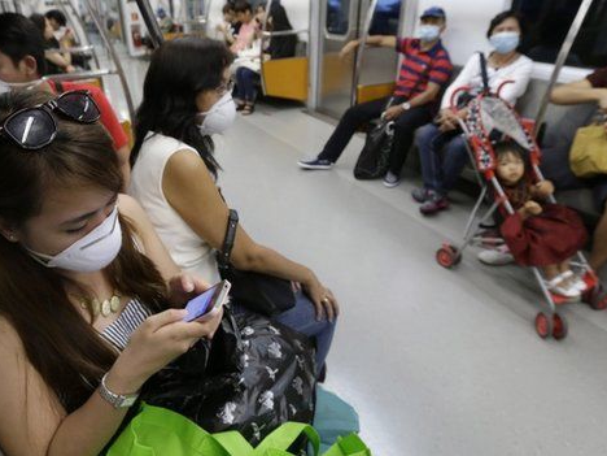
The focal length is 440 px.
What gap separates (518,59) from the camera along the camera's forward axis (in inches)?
127

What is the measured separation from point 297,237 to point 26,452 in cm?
235

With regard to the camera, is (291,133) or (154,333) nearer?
(154,333)

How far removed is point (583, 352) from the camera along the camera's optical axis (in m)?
2.08

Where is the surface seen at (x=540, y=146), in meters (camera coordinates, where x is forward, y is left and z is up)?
(3.08, -1.65, 0.57)

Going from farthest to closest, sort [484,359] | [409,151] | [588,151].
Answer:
1. [409,151]
2. [588,151]
3. [484,359]

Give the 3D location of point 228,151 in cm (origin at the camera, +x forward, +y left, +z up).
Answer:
(475, 82, 84)

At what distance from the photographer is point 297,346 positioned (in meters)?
1.20

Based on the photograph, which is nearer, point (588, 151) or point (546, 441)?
point (546, 441)

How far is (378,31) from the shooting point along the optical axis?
4.67m

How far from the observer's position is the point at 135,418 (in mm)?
831

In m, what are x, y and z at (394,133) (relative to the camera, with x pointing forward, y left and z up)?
(3.81, -0.79, 0.82)

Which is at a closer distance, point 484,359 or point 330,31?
point 484,359

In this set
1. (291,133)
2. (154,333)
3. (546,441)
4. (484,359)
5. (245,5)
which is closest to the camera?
(154,333)

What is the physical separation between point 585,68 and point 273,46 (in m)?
3.98

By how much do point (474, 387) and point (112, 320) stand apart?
1549 mm

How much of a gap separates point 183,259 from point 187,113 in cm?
48

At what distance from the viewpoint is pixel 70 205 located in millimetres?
801

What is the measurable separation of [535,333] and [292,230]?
1637mm

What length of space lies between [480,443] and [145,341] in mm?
1459

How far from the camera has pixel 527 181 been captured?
8.42 feet

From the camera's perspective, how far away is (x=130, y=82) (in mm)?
7716

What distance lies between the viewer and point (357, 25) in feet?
16.5
